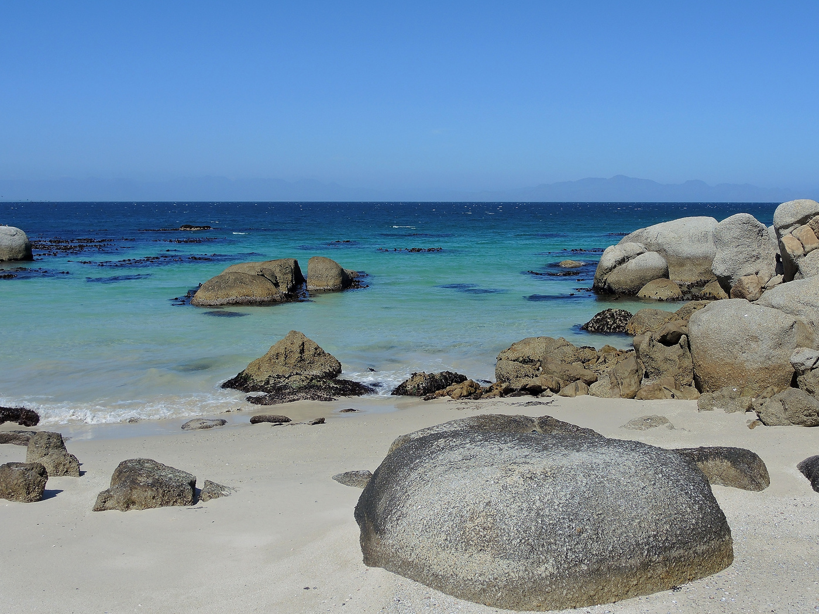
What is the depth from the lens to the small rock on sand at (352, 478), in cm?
550.0
